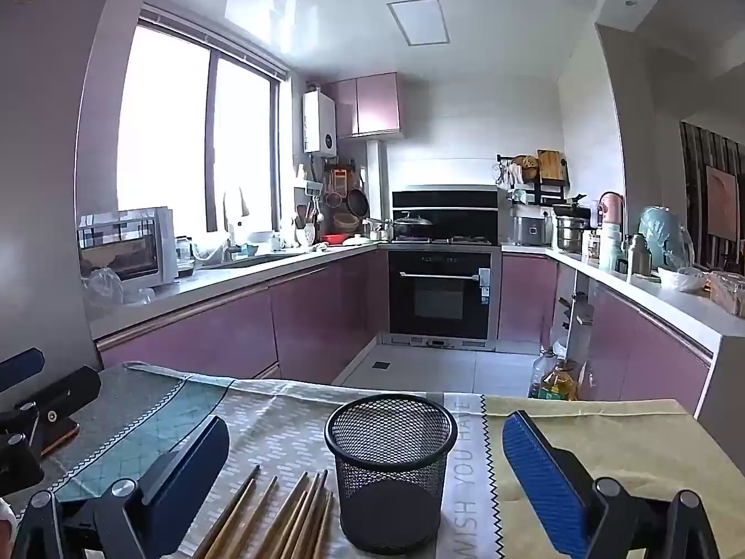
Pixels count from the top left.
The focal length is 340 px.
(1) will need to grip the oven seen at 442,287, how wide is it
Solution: 79.9 cm
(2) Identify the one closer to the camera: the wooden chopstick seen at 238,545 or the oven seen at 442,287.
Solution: The wooden chopstick
